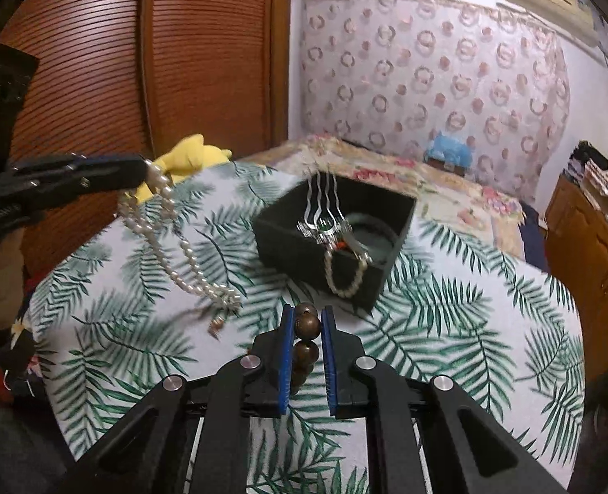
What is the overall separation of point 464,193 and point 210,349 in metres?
1.279

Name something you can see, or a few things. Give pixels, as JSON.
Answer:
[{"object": "brown wooden bead bracelet", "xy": [307, 344]}]

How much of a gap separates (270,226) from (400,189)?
0.977 m

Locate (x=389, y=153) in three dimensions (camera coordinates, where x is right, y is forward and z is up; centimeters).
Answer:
(73.0, 196.8, 79.8)

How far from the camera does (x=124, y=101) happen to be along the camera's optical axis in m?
0.638

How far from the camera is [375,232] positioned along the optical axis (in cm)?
29.7

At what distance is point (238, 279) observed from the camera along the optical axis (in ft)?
0.811

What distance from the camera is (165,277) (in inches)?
9.74

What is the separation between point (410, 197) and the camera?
0.259 meters

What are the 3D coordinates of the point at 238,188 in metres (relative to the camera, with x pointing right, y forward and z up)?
(-0.107, 0.396, 0.096)

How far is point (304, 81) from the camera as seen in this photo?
1972mm

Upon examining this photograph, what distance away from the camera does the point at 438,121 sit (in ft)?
5.220

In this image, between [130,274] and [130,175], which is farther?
[130,274]

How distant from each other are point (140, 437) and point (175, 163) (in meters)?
0.765

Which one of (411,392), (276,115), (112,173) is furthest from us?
(276,115)

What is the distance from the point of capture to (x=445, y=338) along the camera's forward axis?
18.8 cm

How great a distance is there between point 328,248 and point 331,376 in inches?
4.87

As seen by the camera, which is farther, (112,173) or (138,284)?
(138,284)
